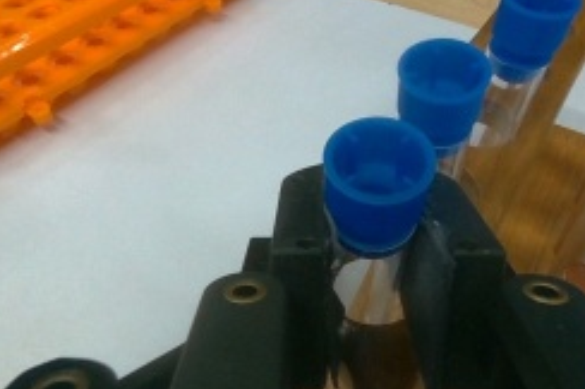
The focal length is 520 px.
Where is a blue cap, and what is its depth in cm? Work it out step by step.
Location: (380, 152)
Edge pixels: (380, 118), (380, 253)
Apparent span = 253 − 118 = 135 px
Physical span ≈ 2.1 cm
Distance = focal length × physical span / apparent span = 520 × 2.1 / 135 = 8.1 cm
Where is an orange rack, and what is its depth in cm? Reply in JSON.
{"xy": [32, 10], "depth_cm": 27.4}
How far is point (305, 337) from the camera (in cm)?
7.9
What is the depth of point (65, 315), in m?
0.201
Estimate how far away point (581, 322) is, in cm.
6.4
